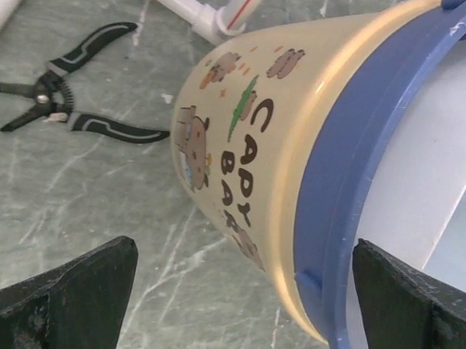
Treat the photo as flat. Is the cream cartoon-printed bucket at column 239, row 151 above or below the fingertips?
above
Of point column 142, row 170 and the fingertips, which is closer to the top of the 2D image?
point column 142, row 170
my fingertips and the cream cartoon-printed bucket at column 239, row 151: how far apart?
99 mm
